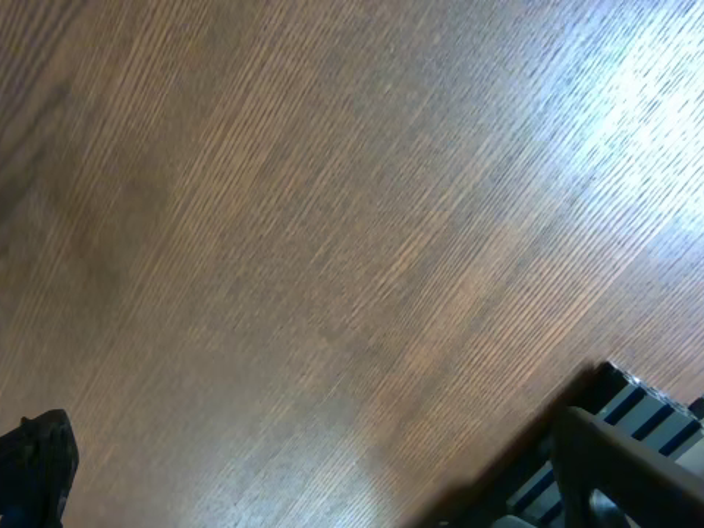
> Of point <33, 404> and point <321, 115>, is the latter farther from the camera? Yes or no?
no
> Point <267, 386> is how far from the camera? Give it in centimetres.
28.3
> As seen in the photo, which lies farther from the camera: point <188, 506> or point <88, 374>?
point <188, 506>
> Tell me if point <153, 451> is nearer to the camera than 50 centimetres. Yes or no?
yes
